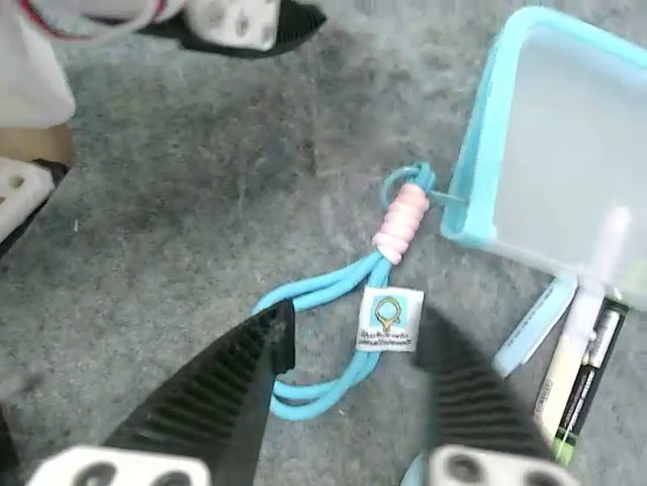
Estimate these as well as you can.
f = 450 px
Query: What distance is the spot at pixel x=575, y=467 from the camera at (cm)?
Result: 22.7 centimeters
Query: Report the point-to-point distance between the tag seen at x=389, y=322 and the pink bead seen at x=403, y=224. Use cm.
Result: 4.5 centimeters
Query: From the viewpoint of this shot, is the tag seen at x=389, y=322 under 50 centimeters away? (Y/N)
Result: Y
Query: Depth of the pink bead seen at x=403, y=224 from the viewer (cm)?
Result: 20.7 centimeters
Query: Let me know the depth of the spot at pixel x=411, y=279. Use cm.
Result: 21.3 centimeters
Query: In this photo, does the spot at pixel x=144, y=356 lie less than 9.8 centimeters from the point the shot was taken from? (Y/N)
Result: N
